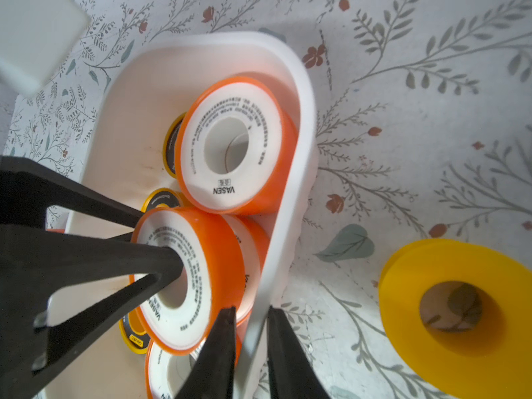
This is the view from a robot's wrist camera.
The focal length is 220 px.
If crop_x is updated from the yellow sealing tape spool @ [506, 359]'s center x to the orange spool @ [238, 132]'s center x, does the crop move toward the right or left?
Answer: left
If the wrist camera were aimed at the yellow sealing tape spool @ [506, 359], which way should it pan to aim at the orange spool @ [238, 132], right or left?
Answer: left
